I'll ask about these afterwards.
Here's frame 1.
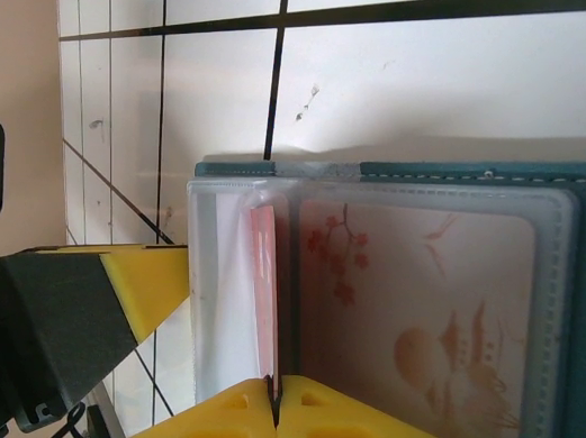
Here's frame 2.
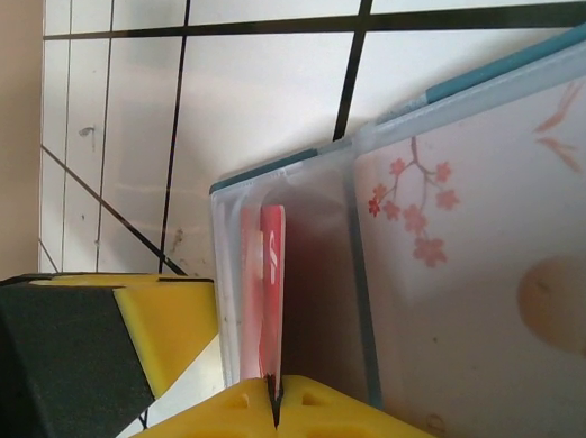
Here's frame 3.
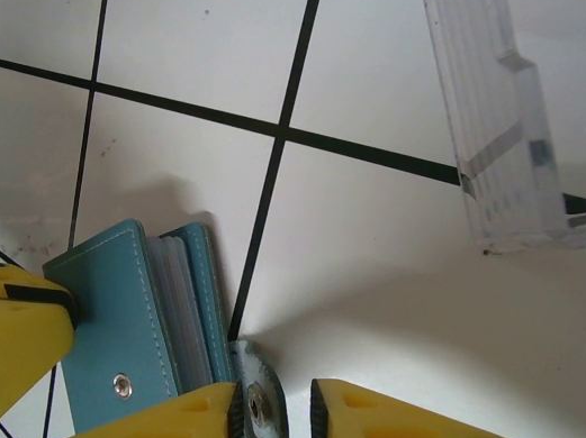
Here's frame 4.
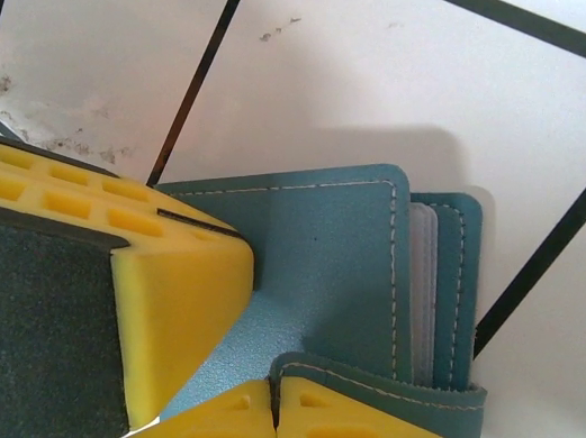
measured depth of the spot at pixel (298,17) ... 116 millimeters
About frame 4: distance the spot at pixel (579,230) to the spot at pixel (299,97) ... 70 millimeters
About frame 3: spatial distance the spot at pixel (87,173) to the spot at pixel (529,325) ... 172 millimeters
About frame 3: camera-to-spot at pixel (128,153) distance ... 172 millimeters
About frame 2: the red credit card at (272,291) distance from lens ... 87 millimeters
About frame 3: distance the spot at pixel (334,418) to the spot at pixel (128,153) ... 137 millimeters
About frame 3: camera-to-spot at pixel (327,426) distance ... 75 millimeters
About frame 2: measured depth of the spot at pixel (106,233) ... 275 millimeters
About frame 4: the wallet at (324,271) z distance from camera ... 96 millimeters
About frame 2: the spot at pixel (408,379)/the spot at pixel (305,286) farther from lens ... The spot at pixel (305,286)
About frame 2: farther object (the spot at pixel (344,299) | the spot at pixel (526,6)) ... The spot at pixel (344,299)
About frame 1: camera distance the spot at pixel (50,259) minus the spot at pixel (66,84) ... -277 millimeters
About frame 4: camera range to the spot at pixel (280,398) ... 78 millimeters
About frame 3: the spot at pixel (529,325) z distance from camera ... 100 millimeters
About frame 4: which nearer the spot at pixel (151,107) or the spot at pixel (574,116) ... The spot at pixel (574,116)
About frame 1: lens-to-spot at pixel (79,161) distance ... 406 millimeters
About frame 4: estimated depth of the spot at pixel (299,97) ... 117 millimeters
